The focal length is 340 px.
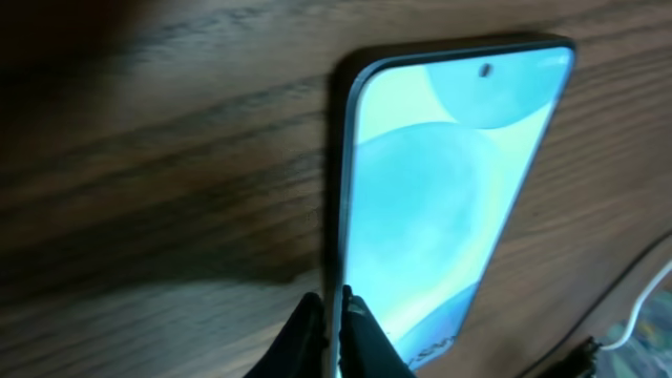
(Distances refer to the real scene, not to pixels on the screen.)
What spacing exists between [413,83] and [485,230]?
79mm

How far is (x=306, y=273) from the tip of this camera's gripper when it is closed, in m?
0.014

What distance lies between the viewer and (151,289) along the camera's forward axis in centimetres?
7.7

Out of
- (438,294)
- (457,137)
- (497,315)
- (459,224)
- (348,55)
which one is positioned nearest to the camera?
(348,55)

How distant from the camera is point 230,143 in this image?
0.069m

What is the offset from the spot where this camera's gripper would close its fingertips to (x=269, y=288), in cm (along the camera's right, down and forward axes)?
(-1.8, -0.6, 0.2)

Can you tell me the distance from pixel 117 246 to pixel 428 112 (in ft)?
0.241

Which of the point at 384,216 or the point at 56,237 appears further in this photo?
the point at 384,216

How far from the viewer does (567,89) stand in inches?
4.78

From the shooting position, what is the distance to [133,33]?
5.2 cm

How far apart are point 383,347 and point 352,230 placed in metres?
0.033

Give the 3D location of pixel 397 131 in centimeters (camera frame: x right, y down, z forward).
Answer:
(1.4, -1.4, 8.0)

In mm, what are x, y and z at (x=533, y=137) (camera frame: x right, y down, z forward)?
(64, -17, 110)

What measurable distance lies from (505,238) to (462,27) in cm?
11.5

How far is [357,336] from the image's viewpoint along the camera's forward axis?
0.069m

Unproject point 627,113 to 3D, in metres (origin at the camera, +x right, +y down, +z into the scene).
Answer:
(0.136, -0.036, 0.158)

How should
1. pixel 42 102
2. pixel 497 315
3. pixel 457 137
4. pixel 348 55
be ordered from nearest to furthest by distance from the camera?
pixel 42 102, pixel 348 55, pixel 457 137, pixel 497 315

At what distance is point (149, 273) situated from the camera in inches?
2.94

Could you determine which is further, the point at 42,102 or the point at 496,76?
the point at 496,76

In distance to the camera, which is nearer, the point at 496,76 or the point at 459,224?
the point at 496,76

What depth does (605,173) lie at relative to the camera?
18.6 cm

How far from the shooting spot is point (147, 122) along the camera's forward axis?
0.194ft

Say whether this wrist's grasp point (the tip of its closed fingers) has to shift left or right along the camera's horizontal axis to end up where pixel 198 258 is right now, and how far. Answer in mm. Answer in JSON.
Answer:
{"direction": "left", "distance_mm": 31}

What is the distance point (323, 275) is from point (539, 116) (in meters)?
0.083

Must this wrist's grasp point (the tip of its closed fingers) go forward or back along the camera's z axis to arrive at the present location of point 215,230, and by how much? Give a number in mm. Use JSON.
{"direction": "back", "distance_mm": 18}

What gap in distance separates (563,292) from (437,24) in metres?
0.302

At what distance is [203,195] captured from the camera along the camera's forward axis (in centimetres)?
7.1
